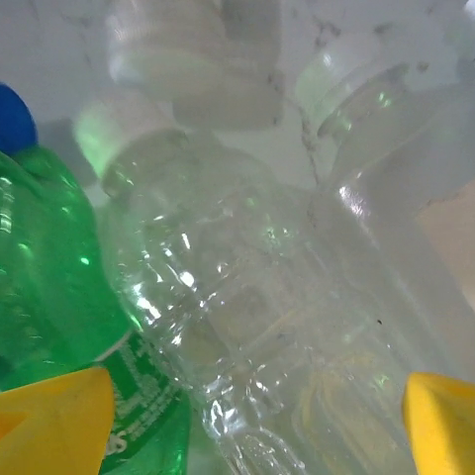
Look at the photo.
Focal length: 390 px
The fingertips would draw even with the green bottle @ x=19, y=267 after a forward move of 1.5 inches.
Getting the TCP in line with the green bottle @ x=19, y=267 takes 3.0 inches left and 0.5 inches up.
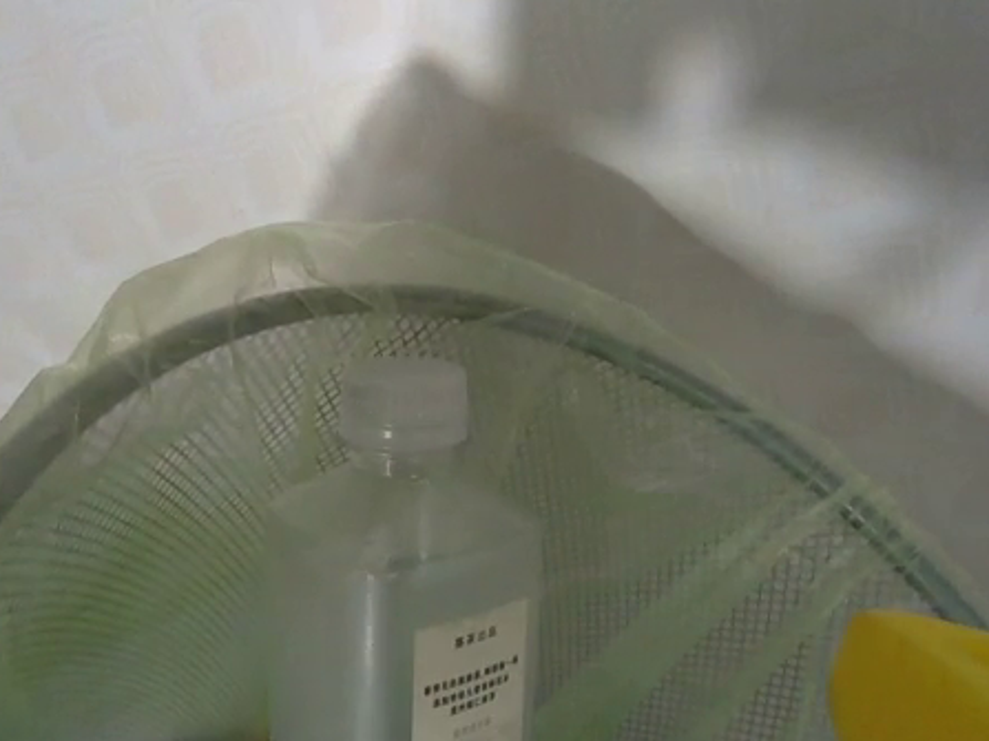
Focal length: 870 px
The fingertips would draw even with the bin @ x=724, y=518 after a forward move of 5.2 inches.
